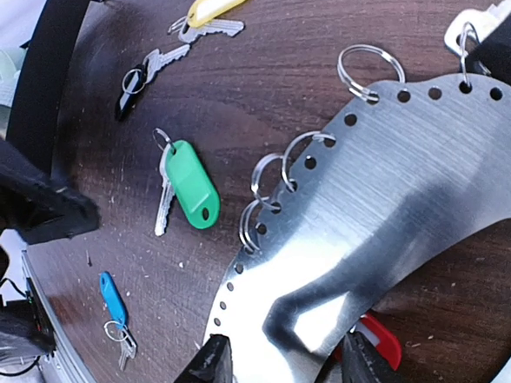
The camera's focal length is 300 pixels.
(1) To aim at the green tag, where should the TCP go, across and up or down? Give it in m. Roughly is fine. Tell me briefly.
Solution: Shift 0.04 metres left and 0.03 metres up.
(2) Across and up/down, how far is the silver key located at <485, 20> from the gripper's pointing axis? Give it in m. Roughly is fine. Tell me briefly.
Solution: You'd move 0.07 metres right and 0.11 metres up.
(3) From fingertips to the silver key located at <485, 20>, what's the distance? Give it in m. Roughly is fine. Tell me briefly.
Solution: About 0.13 metres.
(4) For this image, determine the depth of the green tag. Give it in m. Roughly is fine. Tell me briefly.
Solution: About 0.14 metres from the camera.
